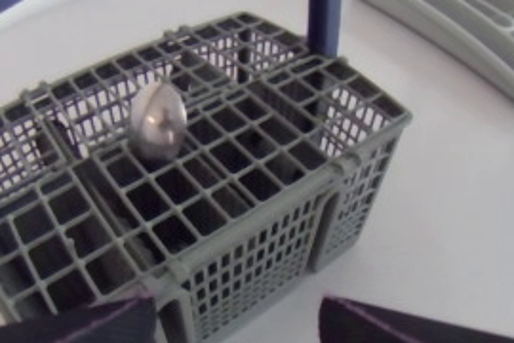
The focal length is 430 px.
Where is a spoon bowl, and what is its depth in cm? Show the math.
Position in the image: (157, 115)
Opposite edges: (152, 159), (165, 80)
Size in pixels = sqrt((165 - 152)^2 + (159 - 80)^2) = 80 px
Physical size: about 3.4 cm
Depth = focal length * physical size / size in pixels = 430 * 3.4 / 80 = 18.3 cm
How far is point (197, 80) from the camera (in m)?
0.229
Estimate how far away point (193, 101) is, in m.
0.215
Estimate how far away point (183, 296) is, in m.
0.180
